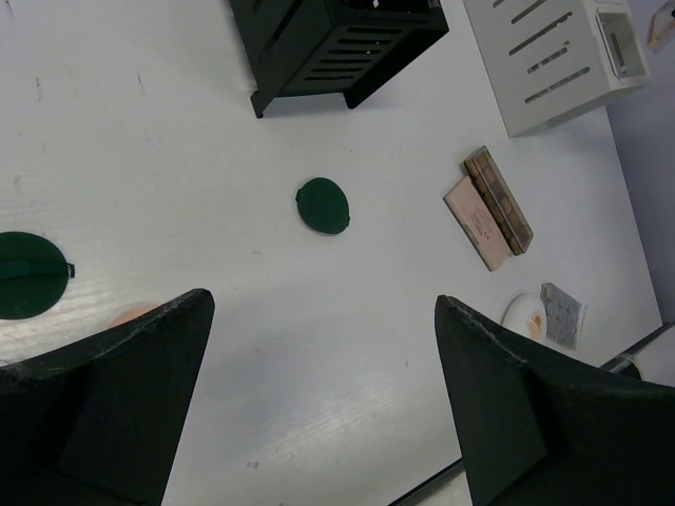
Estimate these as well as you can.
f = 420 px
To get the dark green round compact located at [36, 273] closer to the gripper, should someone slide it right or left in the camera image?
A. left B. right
B.
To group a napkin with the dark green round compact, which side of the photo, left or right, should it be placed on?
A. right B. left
B.
